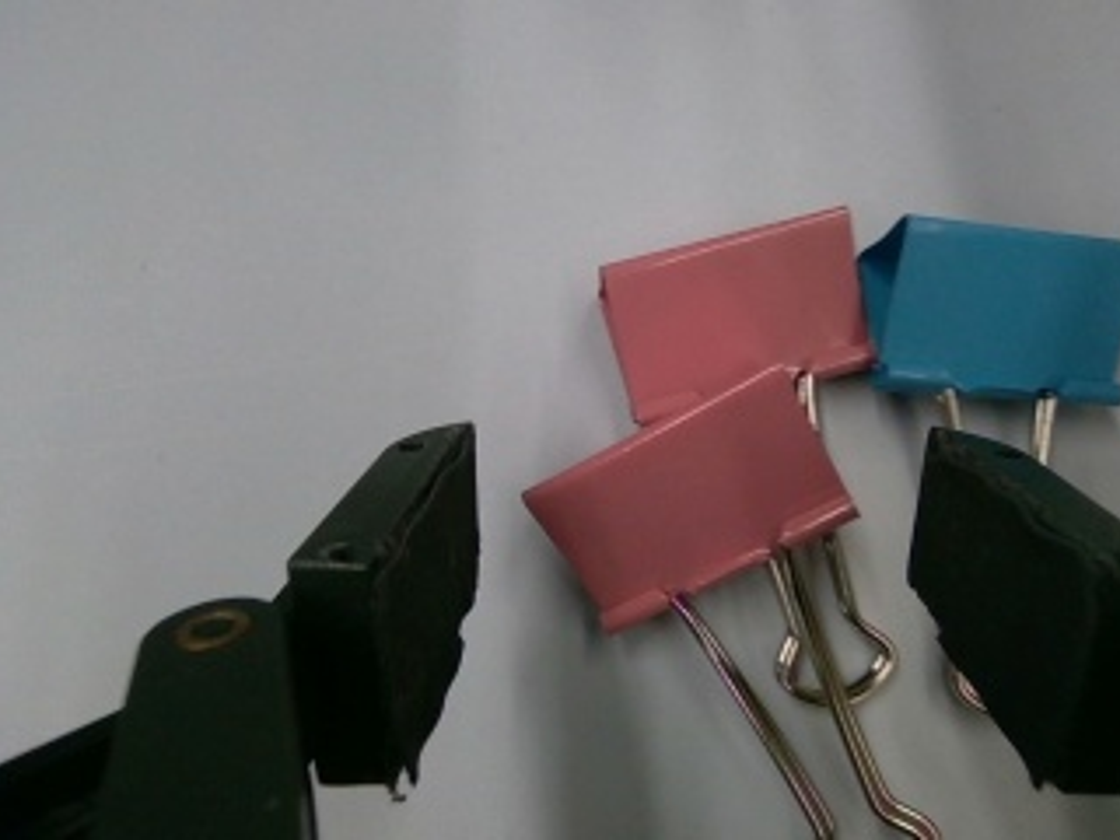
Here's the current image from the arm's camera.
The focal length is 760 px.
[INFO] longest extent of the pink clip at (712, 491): 4.0 centimeters
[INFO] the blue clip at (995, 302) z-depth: 12.1 centimeters
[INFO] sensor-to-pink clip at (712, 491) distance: 10.8 centimeters
